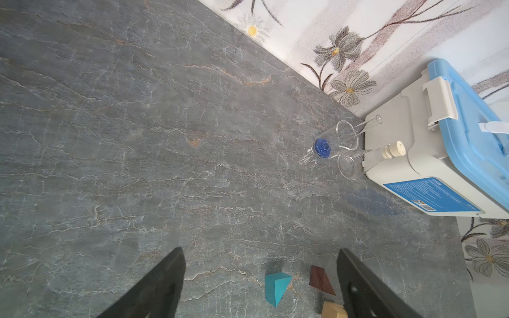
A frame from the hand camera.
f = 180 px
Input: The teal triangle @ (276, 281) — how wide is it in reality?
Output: 2.8 cm, roughly.
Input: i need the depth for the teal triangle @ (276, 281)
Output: 24.2 cm from the camera.
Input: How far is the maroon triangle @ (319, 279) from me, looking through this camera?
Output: 27.7 cm from the camera.
